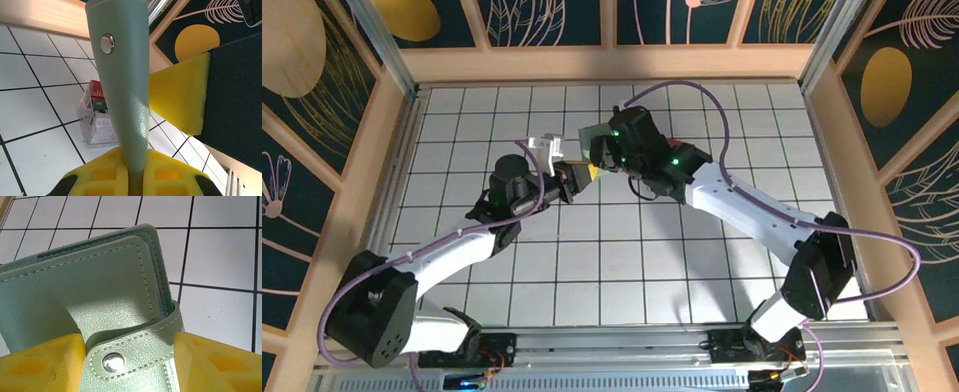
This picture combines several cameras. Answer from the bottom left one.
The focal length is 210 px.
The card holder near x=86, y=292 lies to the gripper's left.
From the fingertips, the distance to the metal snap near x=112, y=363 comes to 11 mm.
